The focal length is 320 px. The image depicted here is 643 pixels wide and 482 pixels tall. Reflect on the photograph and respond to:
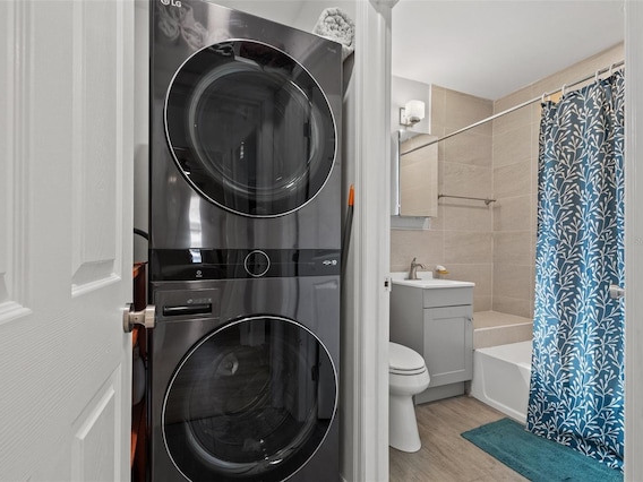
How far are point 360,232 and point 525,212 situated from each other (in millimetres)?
2511

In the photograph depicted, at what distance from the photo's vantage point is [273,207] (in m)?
1.14

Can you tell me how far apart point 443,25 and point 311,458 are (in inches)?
105

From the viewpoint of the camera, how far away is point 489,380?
2.37 m

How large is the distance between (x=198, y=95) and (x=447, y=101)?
8.98 feet

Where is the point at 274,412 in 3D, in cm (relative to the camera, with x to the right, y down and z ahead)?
(-17, 62, 116)

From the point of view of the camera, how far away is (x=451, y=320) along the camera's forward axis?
7.93 feet

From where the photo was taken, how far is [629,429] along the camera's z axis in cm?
62

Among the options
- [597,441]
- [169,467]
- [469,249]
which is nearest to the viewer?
[169,467]

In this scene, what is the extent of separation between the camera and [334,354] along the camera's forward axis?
4.09ft

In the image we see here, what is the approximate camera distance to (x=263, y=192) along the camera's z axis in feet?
3.71

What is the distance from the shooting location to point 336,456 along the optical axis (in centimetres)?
126

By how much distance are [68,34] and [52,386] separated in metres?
0.38

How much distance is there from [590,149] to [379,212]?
4.84 ft

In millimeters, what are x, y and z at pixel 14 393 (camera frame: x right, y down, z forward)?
(-237, 117, 241)

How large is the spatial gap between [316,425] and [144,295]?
79 cm

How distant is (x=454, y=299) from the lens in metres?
2.43

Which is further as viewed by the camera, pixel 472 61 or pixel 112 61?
pixel 472 61

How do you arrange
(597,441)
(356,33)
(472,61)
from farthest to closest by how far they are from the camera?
(472,61)
(597,441)
(356,33)

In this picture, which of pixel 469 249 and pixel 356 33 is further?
pixel 469 249

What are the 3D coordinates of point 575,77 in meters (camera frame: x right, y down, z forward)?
(2.12, -1.37, 2.78)

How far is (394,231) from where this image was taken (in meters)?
2.83

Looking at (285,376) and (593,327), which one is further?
(593,327)
